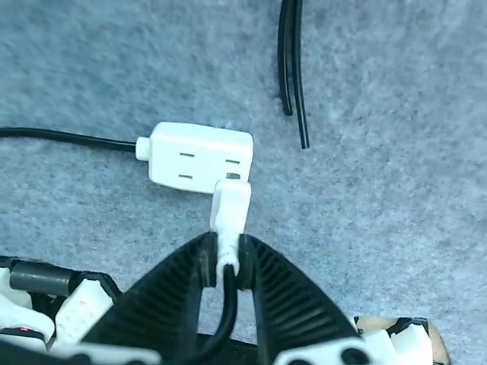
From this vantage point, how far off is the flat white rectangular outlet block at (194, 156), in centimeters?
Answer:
roughly 16.6 centimeters
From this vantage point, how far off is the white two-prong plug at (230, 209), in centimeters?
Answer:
roughly 13.9 centimeters
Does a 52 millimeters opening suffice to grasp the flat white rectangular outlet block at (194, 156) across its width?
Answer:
yes
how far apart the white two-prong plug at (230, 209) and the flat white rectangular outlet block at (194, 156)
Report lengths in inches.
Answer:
roughly 1.6 inches
